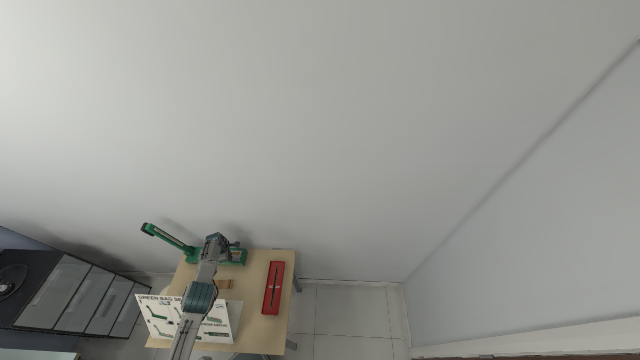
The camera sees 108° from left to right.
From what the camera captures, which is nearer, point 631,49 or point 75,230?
point 631,49

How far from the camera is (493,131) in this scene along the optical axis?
67.8 cm

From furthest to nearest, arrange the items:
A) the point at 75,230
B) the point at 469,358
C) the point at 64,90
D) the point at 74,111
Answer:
the point at 75,230 > the point at 469,358 > the point at 74,111 > the point at 64,90

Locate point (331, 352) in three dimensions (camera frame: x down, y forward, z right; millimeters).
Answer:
(1310, 1773, 87)

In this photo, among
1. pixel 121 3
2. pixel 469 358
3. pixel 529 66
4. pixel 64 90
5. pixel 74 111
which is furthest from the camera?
pixel 469 358

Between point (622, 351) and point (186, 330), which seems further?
point (186, 330)

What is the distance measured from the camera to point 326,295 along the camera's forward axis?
201.5 centimetres

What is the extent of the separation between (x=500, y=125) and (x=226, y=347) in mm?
1465

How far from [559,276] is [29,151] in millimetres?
1751

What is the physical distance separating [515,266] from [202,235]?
1.476 meters

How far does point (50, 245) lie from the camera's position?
5.406 ft

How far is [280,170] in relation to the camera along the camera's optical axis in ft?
2.839

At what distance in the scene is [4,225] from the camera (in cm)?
140.1

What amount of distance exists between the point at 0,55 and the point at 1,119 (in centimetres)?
29.7

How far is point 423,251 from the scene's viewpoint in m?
1.415

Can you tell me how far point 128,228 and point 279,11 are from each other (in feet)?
4.881

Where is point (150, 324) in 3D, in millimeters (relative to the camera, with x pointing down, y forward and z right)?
(704, 1138, -826)

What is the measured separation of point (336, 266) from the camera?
171.9 centimetres

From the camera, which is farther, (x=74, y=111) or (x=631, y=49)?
(x=74, y=111)

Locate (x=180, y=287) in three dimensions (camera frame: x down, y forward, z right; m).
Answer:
(0.611, 1.328, -0.793)

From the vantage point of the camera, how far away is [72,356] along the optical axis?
1186 millimetres

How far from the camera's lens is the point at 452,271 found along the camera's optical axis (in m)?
1.177

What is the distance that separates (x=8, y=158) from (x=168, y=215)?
0.574m
